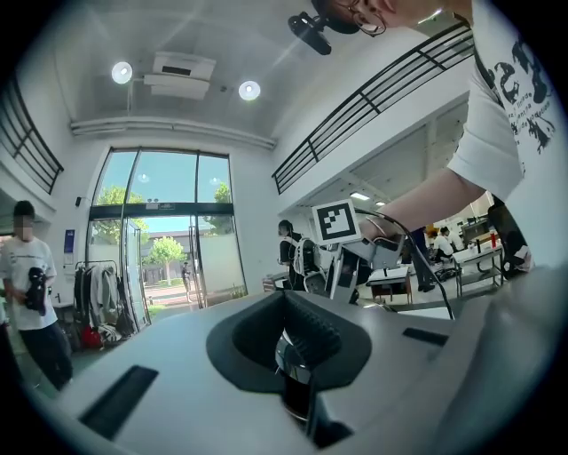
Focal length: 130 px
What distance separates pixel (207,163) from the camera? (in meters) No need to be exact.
3.78 meters.

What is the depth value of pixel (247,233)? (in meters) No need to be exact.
3.70 meters.

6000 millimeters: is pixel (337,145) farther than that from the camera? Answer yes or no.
No.

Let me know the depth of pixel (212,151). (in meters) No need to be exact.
3.92 meters.

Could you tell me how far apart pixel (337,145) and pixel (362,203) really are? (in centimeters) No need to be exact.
430 centimeters.

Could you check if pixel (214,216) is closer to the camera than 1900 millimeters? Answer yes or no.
No.

